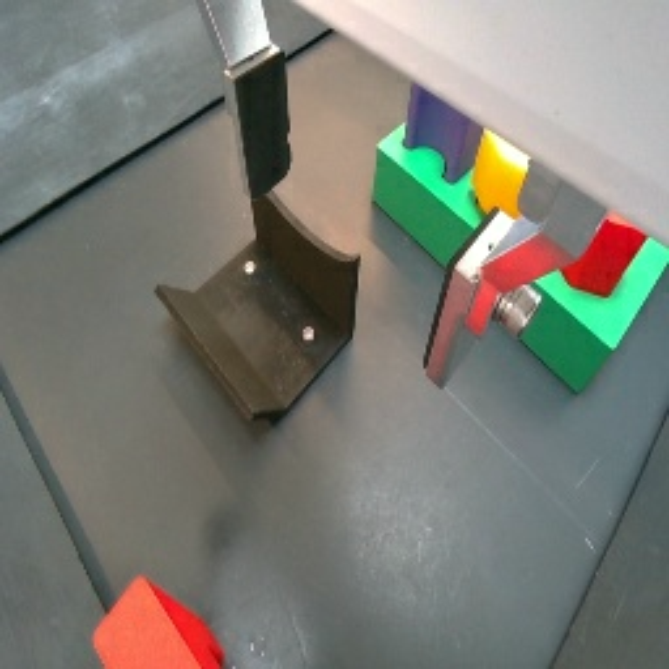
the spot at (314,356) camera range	328 mm
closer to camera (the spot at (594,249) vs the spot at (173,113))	the spot at (594,249)
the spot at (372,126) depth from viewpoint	470 mm
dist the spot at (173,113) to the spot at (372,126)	226 mm
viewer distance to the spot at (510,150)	294 mm
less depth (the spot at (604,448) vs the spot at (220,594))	the spot at (220,594)
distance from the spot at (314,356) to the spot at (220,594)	143 mm
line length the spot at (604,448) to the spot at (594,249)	113 mm
